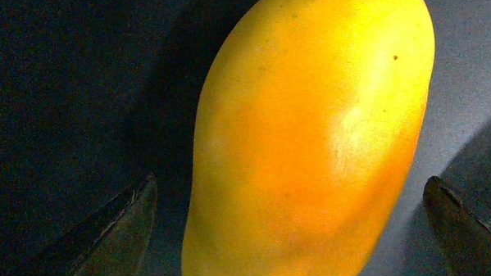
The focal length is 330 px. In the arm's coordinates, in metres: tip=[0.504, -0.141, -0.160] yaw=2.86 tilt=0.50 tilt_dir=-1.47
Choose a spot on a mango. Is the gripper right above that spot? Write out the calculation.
Mango: at (311, 134)
Spot straight below the gripper: (288, 185)
Error right in the picture: about 0.008 m
Error up in the picture: about 0.019 m
Picture right, in the arm's axes = (cos(yaw), sin(yaw)) = (cos(2.86), sin(2.86)) = (-0.961, 0.278)
Picture up, in the arm's axes = (-sin(yaw), cos(yaw)) = (-0.278, -0.961)
Move = error right * picture right + error up * picture up = 0.008 * (-0.961, 0.278) + 0.019 * (-0.278, -0.961) = (-0.013, -0.016) m
Target = tip + move = (0.504, -0.141) + (-0.013, -0.016) = (0.491, -0.157) m
Length of the move = sqrt((-0.013)^2 + (-0.016)^2) = 0.021 m
Lined up (within 0.02 m)? 0.021 >= 0.02, so no
